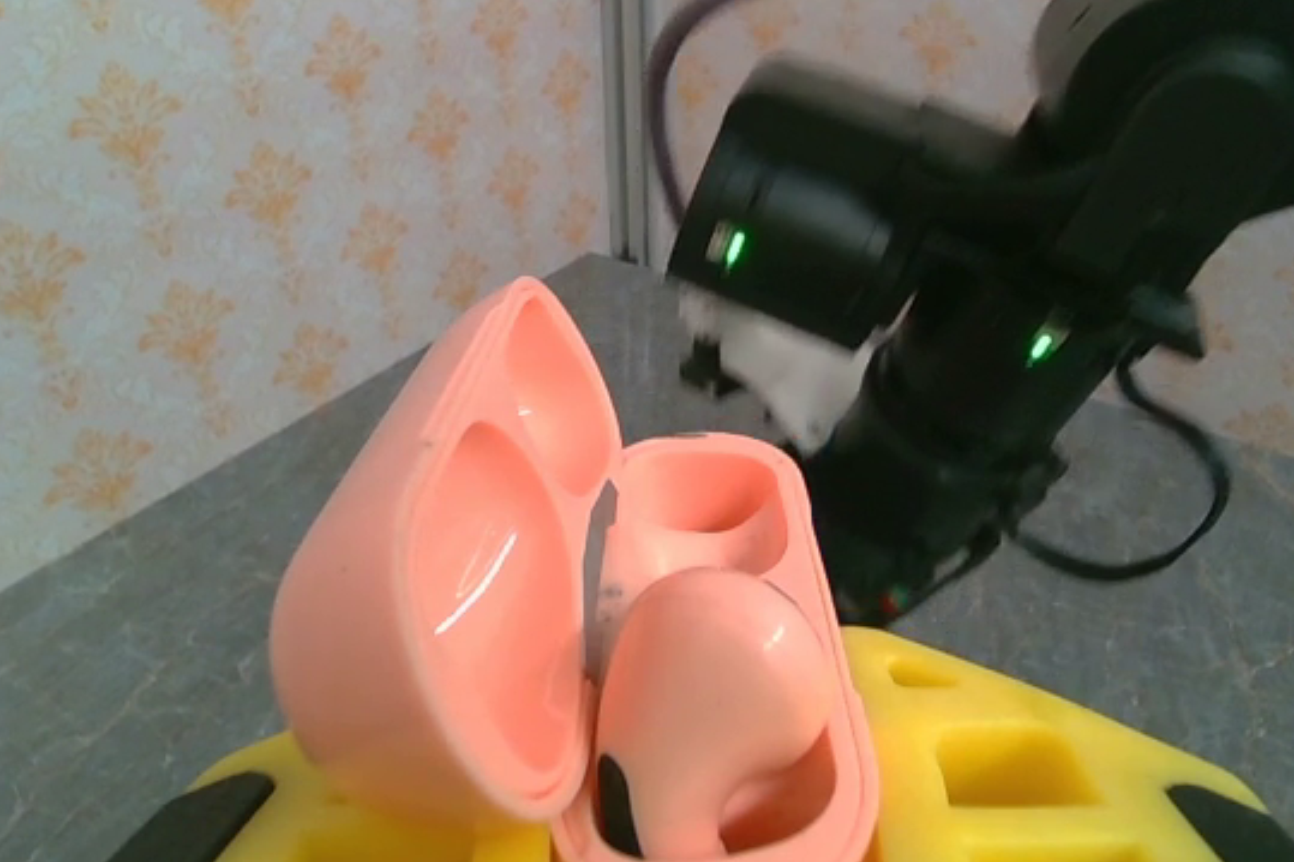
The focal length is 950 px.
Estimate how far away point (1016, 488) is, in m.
0.285
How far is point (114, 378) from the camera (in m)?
0.523
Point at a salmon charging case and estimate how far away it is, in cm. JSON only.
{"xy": [423, 642], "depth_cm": 4.8}
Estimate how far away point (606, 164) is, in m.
0.861
